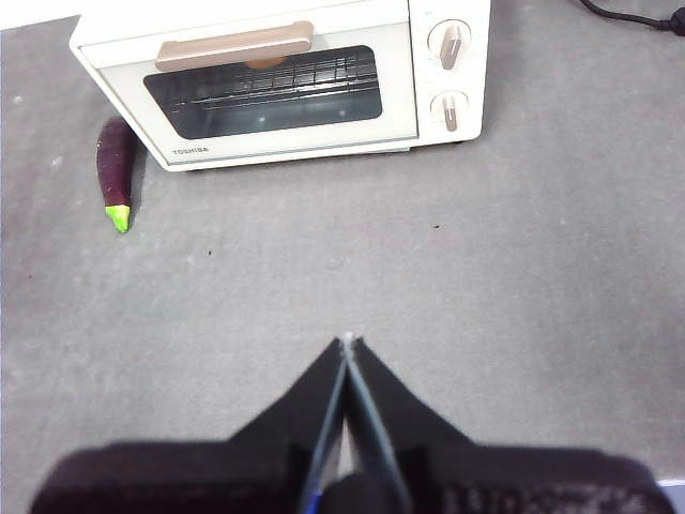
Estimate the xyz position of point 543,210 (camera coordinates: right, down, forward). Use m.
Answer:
(0.195, -0.046, 0.491)

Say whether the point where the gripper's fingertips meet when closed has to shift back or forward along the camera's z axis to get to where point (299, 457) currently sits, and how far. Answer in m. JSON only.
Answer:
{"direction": "back", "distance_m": 0.069}

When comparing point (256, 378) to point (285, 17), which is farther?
point (256, 378)

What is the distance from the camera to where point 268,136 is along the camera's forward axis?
20.23 inches

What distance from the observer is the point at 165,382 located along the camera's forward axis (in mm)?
462

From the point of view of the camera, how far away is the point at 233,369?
18.01 inches

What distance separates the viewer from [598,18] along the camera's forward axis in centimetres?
61.5

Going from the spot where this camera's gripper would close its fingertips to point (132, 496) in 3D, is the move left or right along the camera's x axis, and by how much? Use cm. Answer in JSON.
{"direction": "left", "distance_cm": 2.4}

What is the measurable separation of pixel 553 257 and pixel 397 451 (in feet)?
1.418

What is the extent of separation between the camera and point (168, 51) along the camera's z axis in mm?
403

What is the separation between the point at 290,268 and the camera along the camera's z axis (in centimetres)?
50.2

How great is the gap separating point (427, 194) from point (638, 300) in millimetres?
222

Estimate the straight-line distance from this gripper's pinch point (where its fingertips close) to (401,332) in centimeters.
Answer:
32.3

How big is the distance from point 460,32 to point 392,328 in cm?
26.5

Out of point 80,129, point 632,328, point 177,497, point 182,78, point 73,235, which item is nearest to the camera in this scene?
point 177,497

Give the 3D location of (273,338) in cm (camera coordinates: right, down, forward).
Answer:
(-7.5, 8.1, 46.7)

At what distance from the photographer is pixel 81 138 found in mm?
650

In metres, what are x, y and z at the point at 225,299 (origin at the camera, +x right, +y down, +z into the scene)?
(-0.129, 0.045, 0.496)

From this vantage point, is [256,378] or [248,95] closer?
[256,378]

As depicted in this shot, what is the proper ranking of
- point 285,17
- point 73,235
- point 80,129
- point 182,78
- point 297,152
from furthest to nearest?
point 80,129
point 73,235
point 297,152
point 182,78
point 285,17

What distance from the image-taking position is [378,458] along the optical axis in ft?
0.283

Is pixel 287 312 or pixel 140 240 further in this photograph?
pixel 140 240

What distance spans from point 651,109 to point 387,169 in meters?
0.295

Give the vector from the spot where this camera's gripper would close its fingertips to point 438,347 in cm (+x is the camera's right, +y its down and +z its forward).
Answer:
(7.9, 5.8, 30.3)

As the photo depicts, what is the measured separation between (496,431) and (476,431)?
1.5 cm

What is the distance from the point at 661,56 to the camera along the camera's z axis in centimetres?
56.8

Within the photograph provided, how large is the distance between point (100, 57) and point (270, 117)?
0.159 metres
